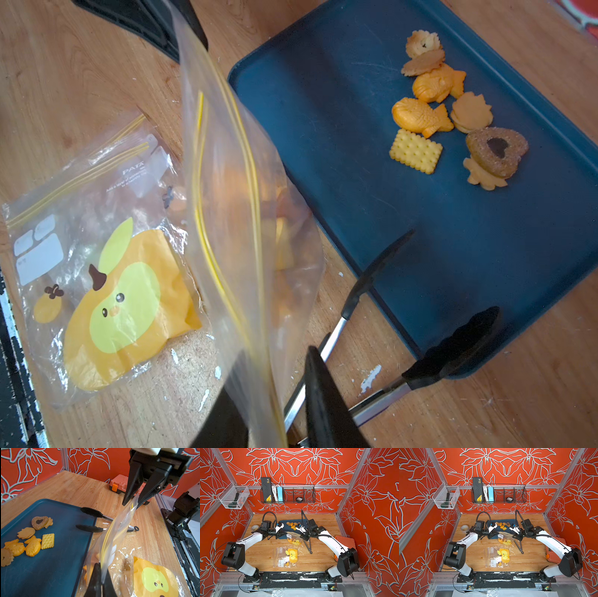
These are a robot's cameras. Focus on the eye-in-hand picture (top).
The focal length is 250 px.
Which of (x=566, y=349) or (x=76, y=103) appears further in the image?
(x=76, y=103)

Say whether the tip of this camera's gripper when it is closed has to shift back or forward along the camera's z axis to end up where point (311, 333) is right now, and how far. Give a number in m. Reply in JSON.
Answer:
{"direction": "forward", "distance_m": 0.155}

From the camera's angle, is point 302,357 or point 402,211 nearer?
point 302,357

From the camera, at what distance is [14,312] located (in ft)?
0.809

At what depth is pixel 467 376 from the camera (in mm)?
237

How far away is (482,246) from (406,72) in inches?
7.41

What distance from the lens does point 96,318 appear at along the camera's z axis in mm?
215

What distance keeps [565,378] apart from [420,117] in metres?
0.260

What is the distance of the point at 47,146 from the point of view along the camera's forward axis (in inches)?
11.11

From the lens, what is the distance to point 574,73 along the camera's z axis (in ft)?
1.024

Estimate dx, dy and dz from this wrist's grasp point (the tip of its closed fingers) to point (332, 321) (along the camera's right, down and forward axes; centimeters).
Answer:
(3.9, 4.1, 15.8)

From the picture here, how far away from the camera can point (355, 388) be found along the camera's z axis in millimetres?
243

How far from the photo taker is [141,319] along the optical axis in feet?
0.694

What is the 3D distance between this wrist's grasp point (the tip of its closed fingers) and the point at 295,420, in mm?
183

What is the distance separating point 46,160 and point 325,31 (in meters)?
0.373

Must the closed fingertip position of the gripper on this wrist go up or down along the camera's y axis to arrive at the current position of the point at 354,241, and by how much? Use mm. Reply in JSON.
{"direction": "up", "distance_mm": 33}

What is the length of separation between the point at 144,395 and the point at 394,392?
0.237m

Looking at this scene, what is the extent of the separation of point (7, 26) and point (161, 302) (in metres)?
0.451

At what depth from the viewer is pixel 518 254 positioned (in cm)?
26.6

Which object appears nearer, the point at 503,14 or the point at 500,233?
the point at 500,233

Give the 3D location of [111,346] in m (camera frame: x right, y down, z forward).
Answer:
(-0.167, 0.102, 0.212)

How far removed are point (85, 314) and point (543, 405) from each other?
0.420 m

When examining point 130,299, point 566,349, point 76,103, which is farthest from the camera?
point 76,103

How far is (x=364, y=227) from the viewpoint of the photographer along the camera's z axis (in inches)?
10.53

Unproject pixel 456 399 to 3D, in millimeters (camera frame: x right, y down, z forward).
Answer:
(142, 149, 244)

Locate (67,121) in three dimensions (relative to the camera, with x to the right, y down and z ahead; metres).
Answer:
(-0.291, -0.121, 0.290)

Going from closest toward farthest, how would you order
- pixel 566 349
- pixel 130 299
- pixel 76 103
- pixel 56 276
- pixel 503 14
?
pixel 130 299 → pixel 56 276 → pixel 566 349 → pixel 76 103 → pixel 503 14
